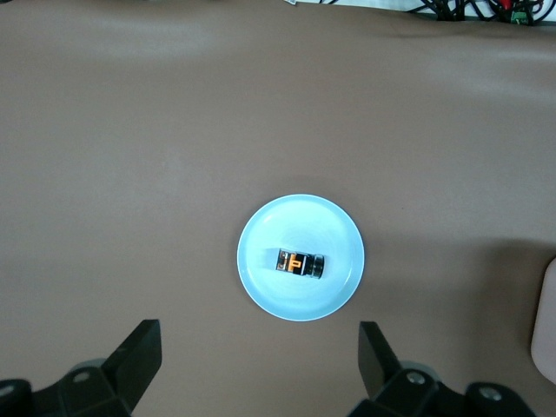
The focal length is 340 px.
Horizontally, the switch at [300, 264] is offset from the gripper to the right.
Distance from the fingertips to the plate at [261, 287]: 34.5 cm.
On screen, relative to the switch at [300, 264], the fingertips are lower.
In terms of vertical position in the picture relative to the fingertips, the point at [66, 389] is further down.
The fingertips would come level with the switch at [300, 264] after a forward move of 30.6 cm.
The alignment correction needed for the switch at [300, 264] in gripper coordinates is 3.7 cm right and 3.8 cm down.
